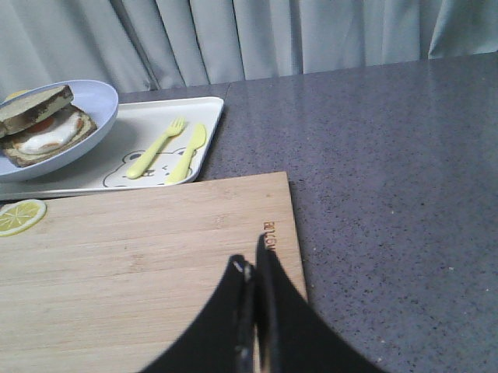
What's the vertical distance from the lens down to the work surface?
25 cm

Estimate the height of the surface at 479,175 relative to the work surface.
0 cm

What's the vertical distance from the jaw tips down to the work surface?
16 cm

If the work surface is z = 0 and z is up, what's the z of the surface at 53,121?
7 cm

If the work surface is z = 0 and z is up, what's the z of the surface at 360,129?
0 cm

